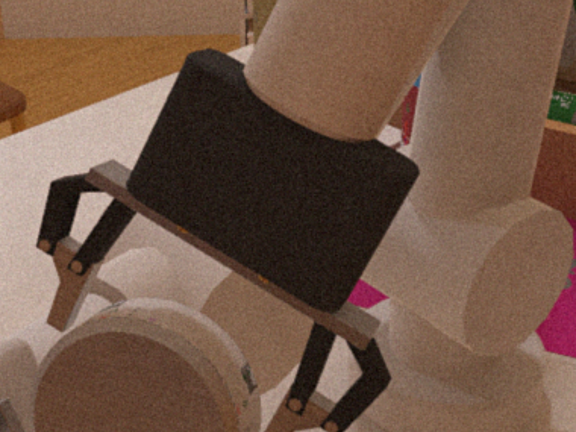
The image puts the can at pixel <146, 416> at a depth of 41 cm.
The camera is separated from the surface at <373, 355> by 40 cm.
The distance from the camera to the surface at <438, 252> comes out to 64 cm.
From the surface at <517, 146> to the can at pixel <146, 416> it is 30 cm.
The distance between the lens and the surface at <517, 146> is 62 cm.
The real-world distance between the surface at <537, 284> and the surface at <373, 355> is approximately 30 cm.
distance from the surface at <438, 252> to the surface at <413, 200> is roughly 4 cm
